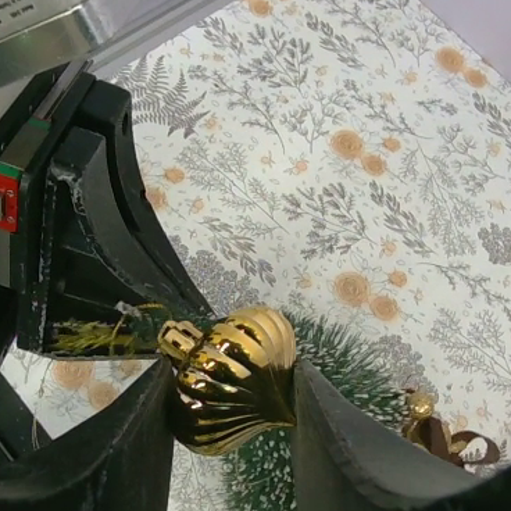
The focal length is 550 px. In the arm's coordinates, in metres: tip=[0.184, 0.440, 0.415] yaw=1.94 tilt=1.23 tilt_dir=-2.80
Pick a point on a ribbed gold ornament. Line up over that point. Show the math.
Ribbed gold ornament: at (233, 367)
Where the gripper would land: (228, 375)
Error right in the picture ~ 0.001 m
Error up in the picture ~ -0.001 m
Picture right, in the arm's axes = (cos(yaw), sin(yaw)) = (cos(1.94), sin(1.94)) = (-0.361, 0.933)
Picture up, in the arm's axes = (-sin(yaw), cos(yaw)) = (-0.933, -0.361)
Move = error right * picture right + error up * picture up = 0.001 * (-0.361, 0.933) + (-0.001) * (-0.933, -0.361) = (0.001, 0.001) m
Target = tip + move = (0.184, 0.440) + (0.001, 0.001) = (0.185, 0.441) m
Length of the move = sqrt(0.001**2 + 0.001**2) = 0.001 m
Lined up already (within 0.02 m)? 0.001 < 0.02, so yes
